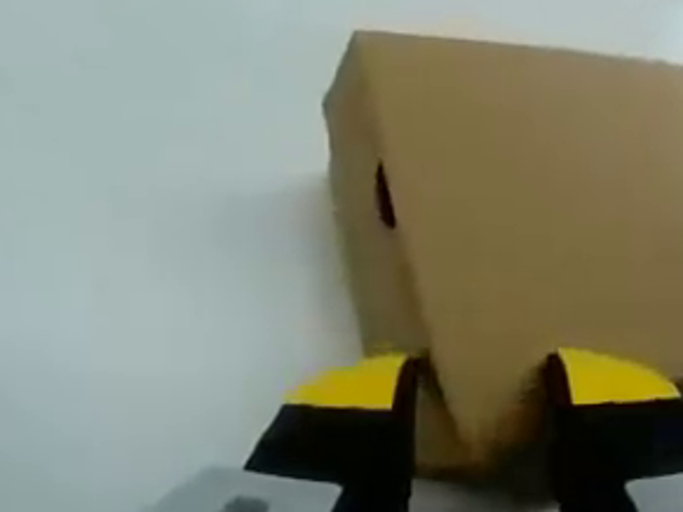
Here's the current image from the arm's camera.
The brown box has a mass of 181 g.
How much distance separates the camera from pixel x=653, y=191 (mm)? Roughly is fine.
Estimated at 147 mm.
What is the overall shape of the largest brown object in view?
A rectangular box shape
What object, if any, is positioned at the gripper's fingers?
A corner of the brown box
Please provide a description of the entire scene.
A plain brown box with a small dark opening in one side rests against a pale, whitish background. Two black gripper fingers with yellow tips extend from the bottom of the image near a corner of the box. The image is somewhat blurred.
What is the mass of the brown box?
181 g
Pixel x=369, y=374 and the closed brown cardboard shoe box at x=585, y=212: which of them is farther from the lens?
Farther: the closed brown cardboard shoe box at x=585, y=212
